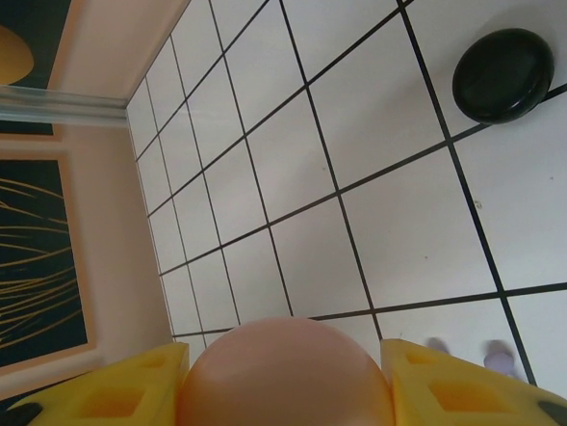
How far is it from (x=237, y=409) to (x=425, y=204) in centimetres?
22.1

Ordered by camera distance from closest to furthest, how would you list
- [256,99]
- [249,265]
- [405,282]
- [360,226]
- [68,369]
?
1. [405,282]
2. [360,226]
3. [256,99]
4. [249,265]
5. [68,369]

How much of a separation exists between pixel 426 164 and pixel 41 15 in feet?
1.686

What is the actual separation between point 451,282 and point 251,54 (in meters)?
0.288

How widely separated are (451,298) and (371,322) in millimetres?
73

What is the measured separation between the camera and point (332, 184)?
325 mm

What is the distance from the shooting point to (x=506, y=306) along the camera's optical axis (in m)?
0.229

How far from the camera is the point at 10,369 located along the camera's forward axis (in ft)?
1.703

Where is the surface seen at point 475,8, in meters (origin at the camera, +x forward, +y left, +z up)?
(0.229, -0.114, 0.122)

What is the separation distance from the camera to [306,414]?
0.074 metres

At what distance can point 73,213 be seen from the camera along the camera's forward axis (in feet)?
2.059

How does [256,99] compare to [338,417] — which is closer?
[338,417]

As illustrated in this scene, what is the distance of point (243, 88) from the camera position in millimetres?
407

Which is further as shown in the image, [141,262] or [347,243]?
[141,262]

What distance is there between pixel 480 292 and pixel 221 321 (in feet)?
1.077

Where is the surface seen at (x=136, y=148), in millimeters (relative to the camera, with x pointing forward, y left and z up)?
(649, 253, 110)

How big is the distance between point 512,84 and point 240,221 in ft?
0.970

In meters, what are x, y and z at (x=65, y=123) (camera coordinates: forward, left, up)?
(0.661, 0.383, 0.157)

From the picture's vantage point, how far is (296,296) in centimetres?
37.0

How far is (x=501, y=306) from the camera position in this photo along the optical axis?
9.09 inches

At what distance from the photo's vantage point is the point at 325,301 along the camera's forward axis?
1.121 feet

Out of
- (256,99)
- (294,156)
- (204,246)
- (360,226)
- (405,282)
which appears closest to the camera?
(405,282)

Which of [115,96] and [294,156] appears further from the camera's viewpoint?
[115,96]
